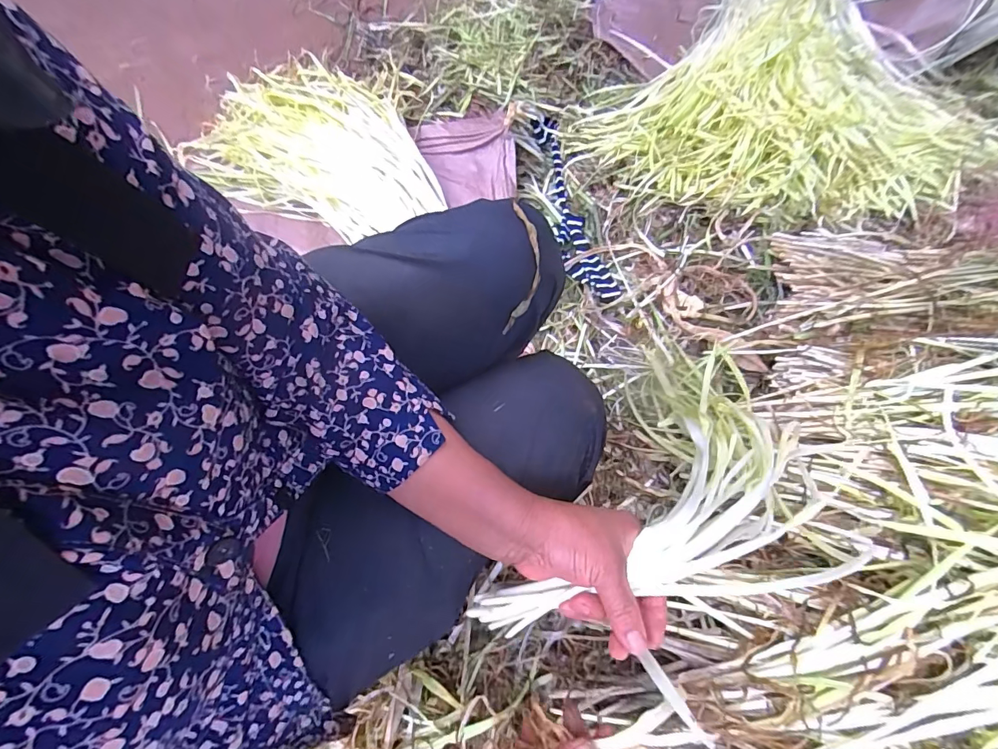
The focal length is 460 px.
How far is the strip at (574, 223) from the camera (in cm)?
75.9
